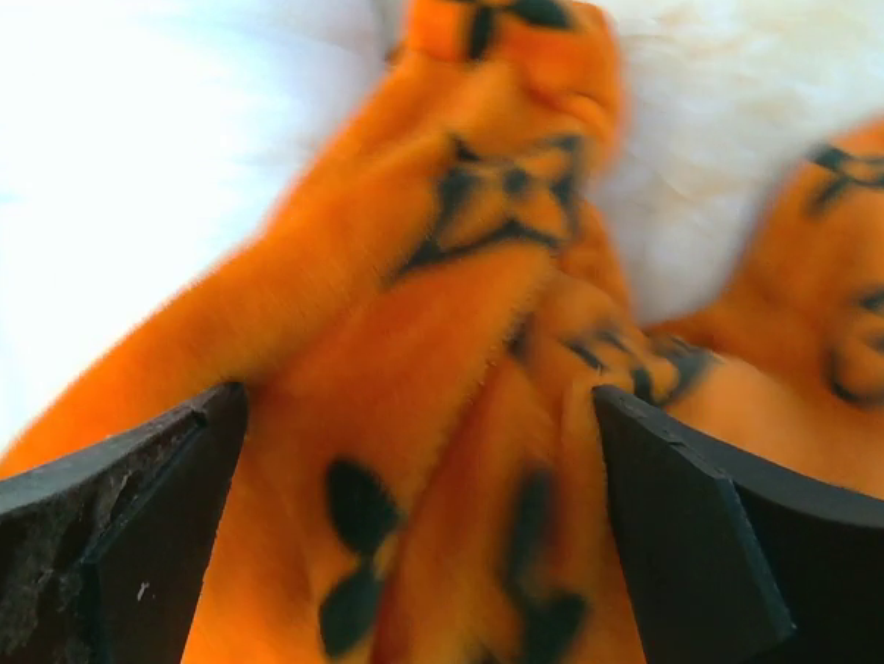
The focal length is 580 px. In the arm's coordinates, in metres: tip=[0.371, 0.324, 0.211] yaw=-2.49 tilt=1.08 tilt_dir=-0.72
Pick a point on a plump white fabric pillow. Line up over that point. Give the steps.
Plump white fabric pillow: at (146, 97)
Spot straight below the gripper: (417, 394)
Gap right in the picture ≈ -0.110 m
Gap up in the picture ≈ 0.109 m
Picture right, in the arm's axes = (cos(yaw), sin(yaw)) = (cos(-2.49), sin(-2.49)) = (-0.795, -0.606)
Picture up, in the arm's axes = (-sin(yaw), cos(yaw)) = (0.606, -0.795)
Move = gap right * picture right + gap up * picture up = -0.110 * (-0.795, -0.606) + 0.109 * (0.606, -0.795) = (0.154, -0.020) m
Target = tip + move = (0.371, 0.324) + (0.154, -0.020) = (0.525, 0.304) m
Length of the move = sqrt(0.154^2 + (-0.020)^2) = 0.155 m
Lined up before moving (within 0.02 m)? 0.155 >= 0.02, so no
